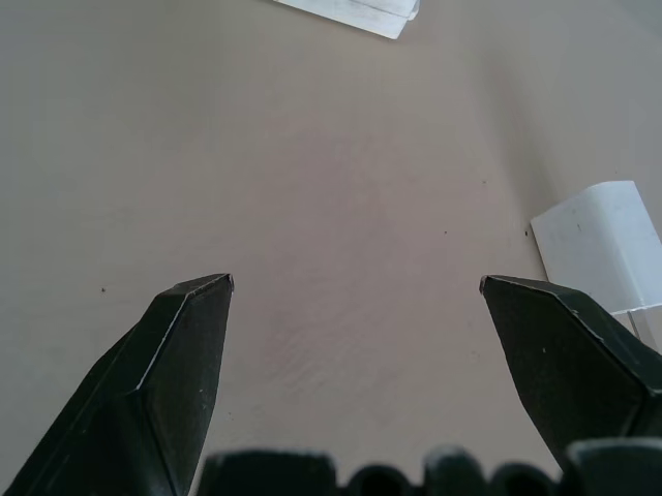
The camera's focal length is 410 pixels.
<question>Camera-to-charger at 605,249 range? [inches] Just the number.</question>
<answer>6.0</answer>
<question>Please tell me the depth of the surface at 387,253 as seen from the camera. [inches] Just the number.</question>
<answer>7.0</answer>
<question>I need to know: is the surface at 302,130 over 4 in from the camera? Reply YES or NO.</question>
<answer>YES</answer>
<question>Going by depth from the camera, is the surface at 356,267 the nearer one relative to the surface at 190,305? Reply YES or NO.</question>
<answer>NO</answer>
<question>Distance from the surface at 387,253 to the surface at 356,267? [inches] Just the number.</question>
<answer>0.6</answer>
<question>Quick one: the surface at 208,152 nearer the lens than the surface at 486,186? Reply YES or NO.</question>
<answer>YES</answer>
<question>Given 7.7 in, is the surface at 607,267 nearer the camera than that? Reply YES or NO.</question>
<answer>YES</answer>
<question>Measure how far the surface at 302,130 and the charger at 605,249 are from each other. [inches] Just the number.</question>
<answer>5.2</answer>
